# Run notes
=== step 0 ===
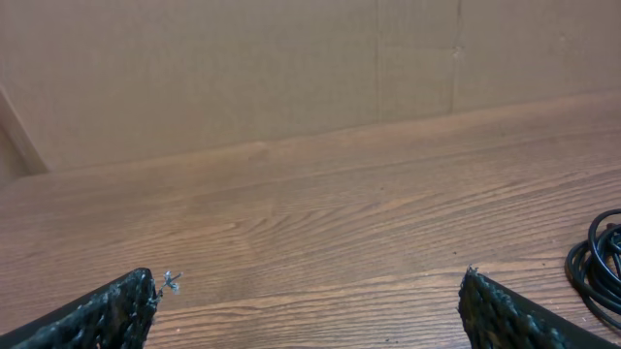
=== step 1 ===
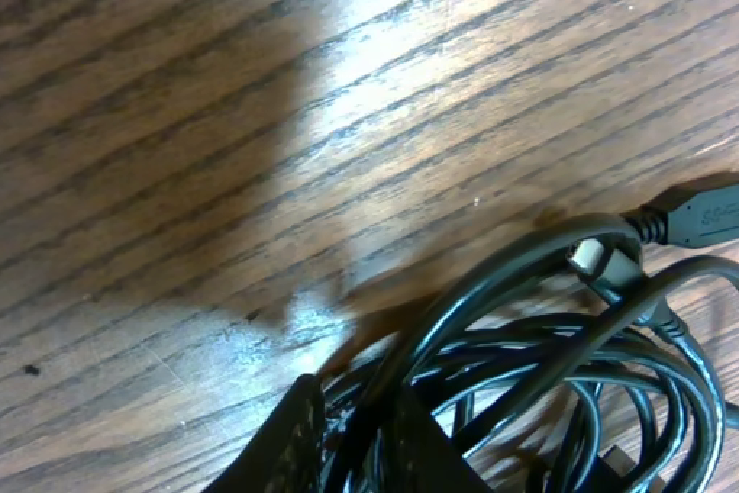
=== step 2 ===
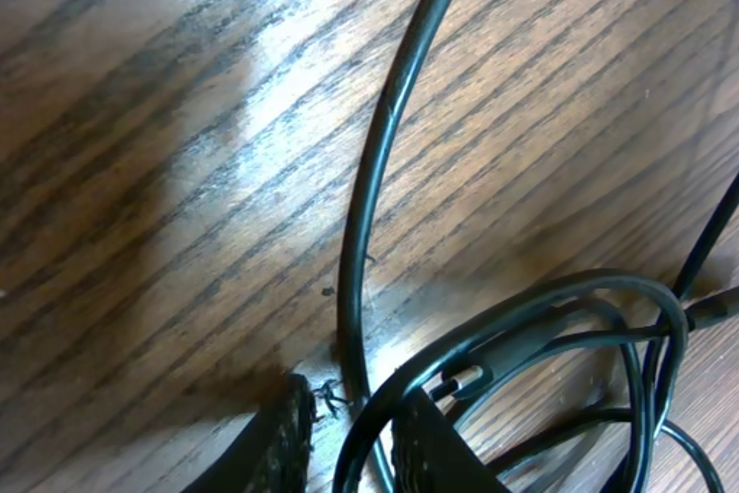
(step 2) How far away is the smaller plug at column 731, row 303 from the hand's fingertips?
Distance is 143 millimeters.
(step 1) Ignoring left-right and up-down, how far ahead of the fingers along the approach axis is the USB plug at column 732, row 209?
Roughly 41 millimeters.
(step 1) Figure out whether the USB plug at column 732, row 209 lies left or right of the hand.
For the USB plug at column 732, row 209, it's right.
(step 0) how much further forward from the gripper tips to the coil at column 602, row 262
Around 126 millimeters forward.
